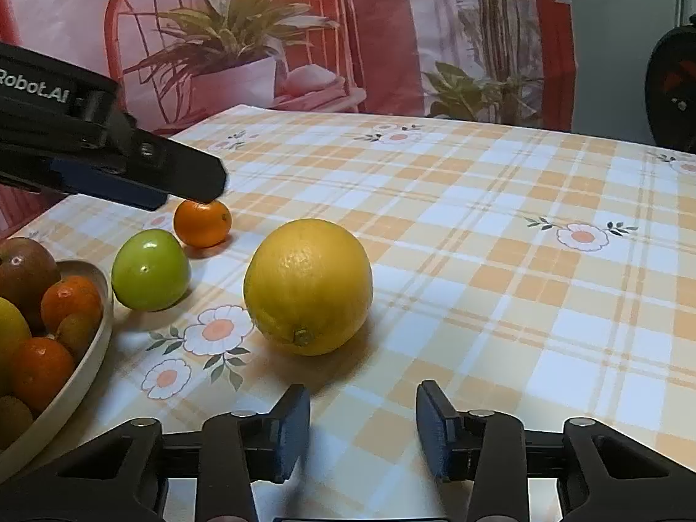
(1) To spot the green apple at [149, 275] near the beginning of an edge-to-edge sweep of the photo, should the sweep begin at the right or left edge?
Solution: left
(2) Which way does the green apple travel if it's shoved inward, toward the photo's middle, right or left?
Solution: right
